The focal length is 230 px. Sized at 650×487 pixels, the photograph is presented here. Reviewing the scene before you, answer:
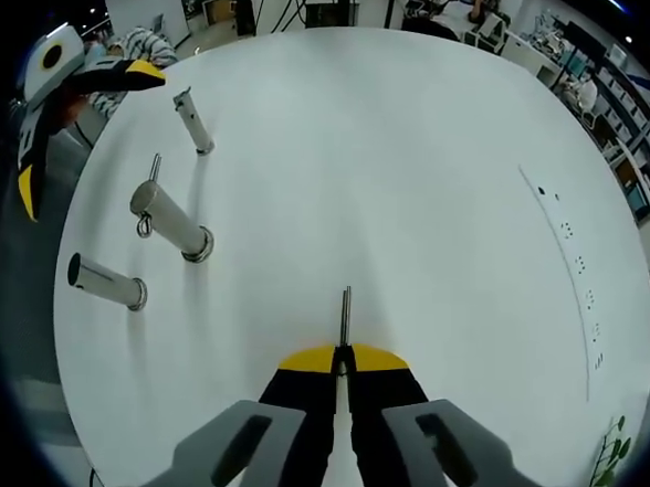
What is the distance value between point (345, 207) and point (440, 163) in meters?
0.097

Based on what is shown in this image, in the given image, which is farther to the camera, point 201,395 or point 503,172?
point 503,172

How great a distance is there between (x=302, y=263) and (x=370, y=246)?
44 mm

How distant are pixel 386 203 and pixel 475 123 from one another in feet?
0.596

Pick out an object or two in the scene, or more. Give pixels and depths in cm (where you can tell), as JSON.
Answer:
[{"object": "white power strip", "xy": [570, 260]}, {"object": "cotter pin", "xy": [345, 317], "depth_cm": 12.9}]

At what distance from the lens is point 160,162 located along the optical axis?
181 mm

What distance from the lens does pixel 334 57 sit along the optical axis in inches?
10.16

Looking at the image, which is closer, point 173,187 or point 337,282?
point 337,282

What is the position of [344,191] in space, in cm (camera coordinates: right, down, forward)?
(1.4, -3.7, 16.2)

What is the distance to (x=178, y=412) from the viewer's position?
0.101m

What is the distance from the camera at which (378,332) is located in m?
0.126

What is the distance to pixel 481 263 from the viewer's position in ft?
0.464

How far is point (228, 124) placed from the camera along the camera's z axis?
0.197 metres

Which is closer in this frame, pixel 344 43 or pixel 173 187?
pixel 173 187

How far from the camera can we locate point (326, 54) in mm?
264

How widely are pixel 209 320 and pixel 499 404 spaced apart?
0.206 meters

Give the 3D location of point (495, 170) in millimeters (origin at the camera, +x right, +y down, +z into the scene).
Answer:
(167, -72, 177)

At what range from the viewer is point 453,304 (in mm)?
131
